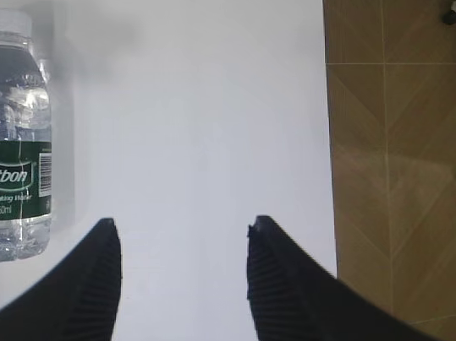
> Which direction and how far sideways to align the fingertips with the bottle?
Left by 11.8 cm
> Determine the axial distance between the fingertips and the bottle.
Approx. 16.2 cm
